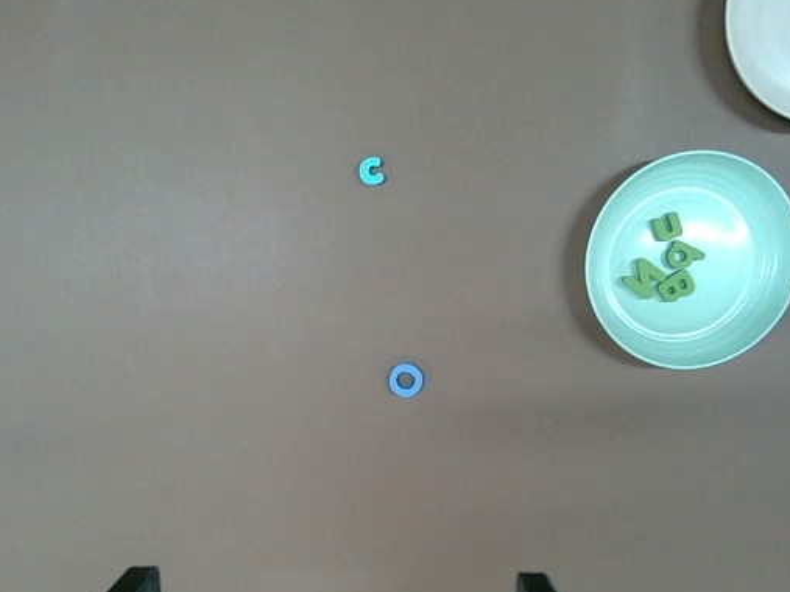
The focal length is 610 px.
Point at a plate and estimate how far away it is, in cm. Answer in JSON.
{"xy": [692, 268], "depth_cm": 57.1}
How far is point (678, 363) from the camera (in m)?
0.570
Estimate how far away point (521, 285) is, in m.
0.583
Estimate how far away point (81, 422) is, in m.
0.616
